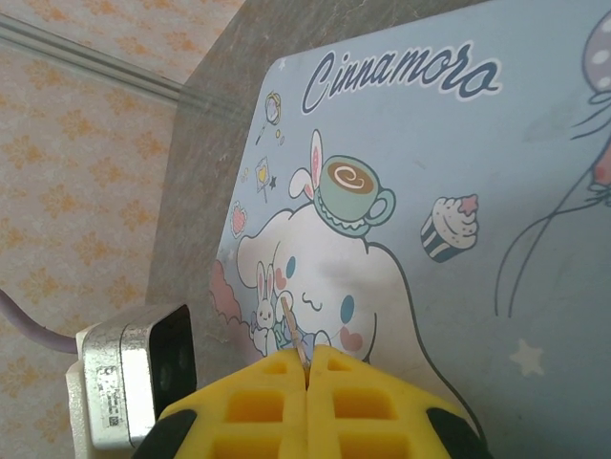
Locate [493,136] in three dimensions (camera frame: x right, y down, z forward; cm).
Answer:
(4.3, -2.1, 8.6)

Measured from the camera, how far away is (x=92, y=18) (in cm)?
58.7

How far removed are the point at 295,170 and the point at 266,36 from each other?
312mm

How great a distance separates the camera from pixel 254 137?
18.0 cm

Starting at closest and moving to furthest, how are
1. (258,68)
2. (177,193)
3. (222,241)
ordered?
1. (222,241)
2. (258,68)
3. (177,193)

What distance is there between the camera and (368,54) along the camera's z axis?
0.123 metres

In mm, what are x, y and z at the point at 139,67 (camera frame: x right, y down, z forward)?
(-322, -301, 702)

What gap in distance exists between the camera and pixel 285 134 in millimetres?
156

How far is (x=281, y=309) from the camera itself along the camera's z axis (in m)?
0.138

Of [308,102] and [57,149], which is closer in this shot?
[308,102]

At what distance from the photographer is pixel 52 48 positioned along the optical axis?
63.3 centimetres

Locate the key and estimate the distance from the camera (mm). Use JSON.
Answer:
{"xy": [293, 331], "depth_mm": 130}

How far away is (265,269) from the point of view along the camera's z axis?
0.151 m

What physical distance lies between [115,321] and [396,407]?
11.1 cm

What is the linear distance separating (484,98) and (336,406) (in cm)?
7.7

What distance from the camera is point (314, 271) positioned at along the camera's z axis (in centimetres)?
12.7

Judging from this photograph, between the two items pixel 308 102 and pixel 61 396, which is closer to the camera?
pixel 308 102

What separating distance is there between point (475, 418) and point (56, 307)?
0.709m
